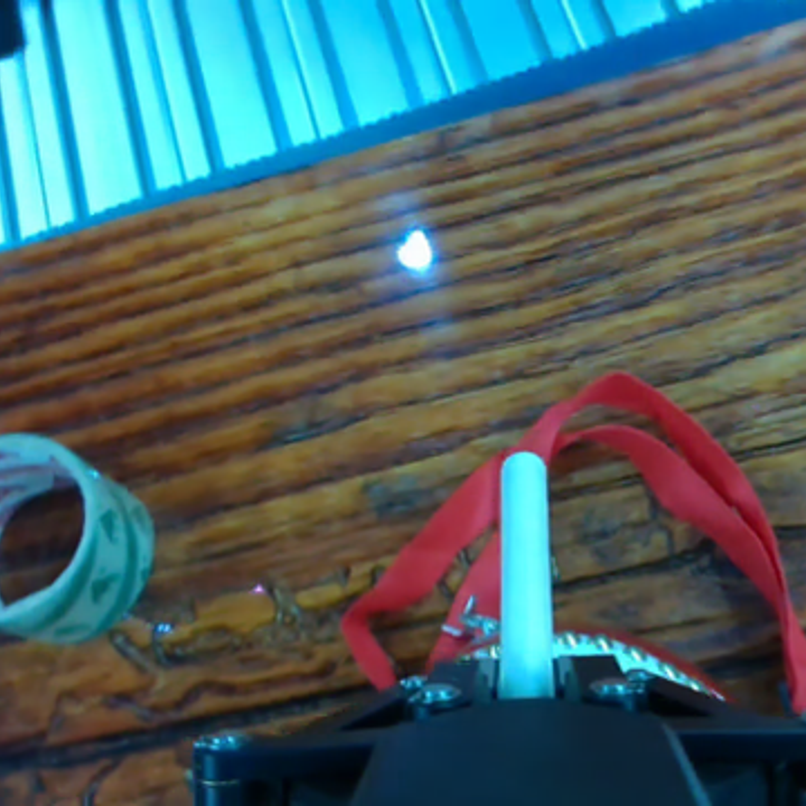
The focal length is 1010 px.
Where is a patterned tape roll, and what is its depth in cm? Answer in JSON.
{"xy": [19, 466], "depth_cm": 48.6}
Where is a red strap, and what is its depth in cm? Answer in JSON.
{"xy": [699, 484], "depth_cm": 48.4}
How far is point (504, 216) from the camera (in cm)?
56.1
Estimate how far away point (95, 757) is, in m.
0.474
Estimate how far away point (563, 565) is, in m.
0.491
